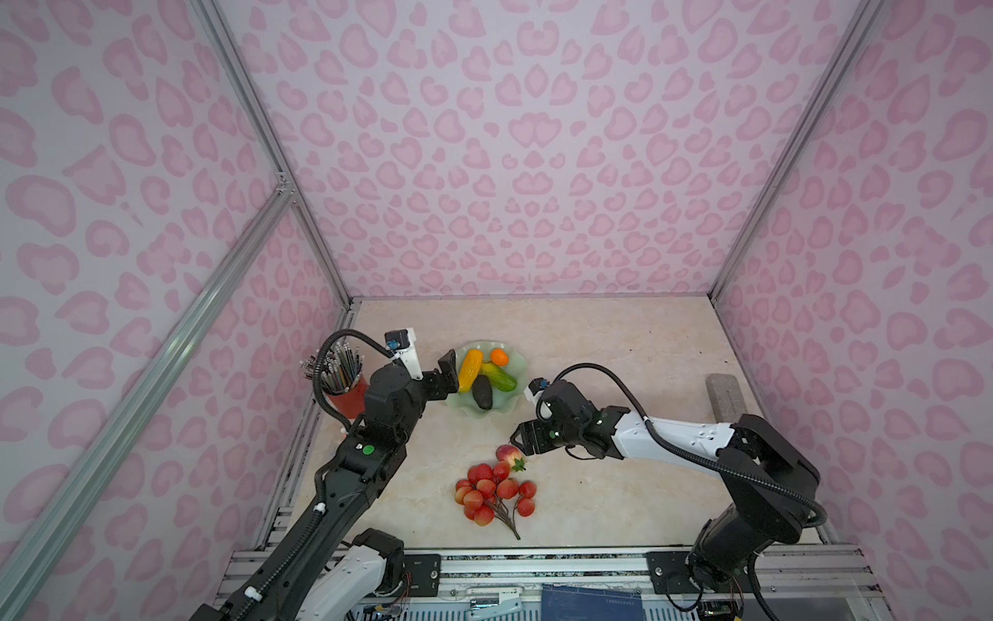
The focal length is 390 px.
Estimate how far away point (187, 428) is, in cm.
68.2
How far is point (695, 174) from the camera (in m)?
0.968
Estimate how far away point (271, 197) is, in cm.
90.1
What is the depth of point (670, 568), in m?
0.748
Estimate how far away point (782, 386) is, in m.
0.995
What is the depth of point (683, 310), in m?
1.209
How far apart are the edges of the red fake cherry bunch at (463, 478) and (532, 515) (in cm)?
16.4
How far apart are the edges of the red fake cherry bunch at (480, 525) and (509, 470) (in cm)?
12.1
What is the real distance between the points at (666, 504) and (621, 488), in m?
0.096
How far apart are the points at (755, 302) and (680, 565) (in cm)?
72.7
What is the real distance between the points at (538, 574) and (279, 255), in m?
0.926
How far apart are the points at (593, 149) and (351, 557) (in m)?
0.961
